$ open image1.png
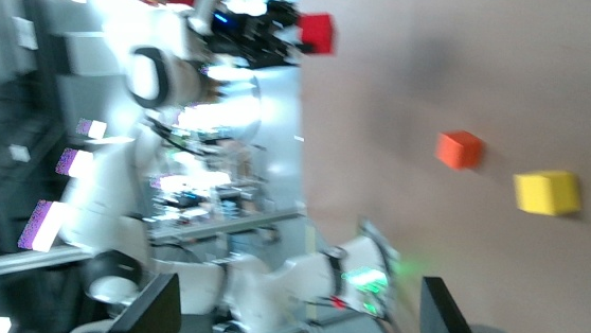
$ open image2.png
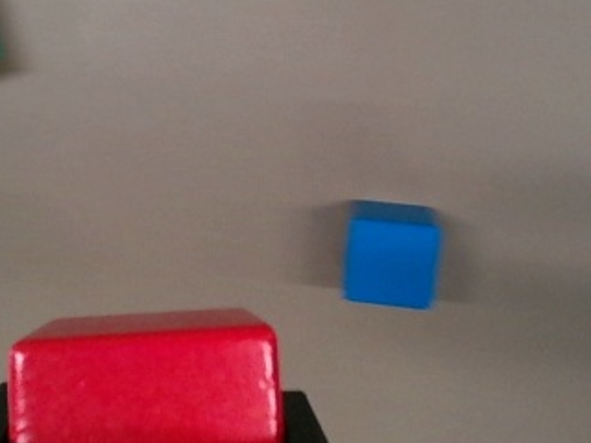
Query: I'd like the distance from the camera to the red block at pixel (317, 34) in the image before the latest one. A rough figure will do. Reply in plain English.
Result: Depth: 25 inches.
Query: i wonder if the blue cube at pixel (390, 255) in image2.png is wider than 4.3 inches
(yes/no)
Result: no
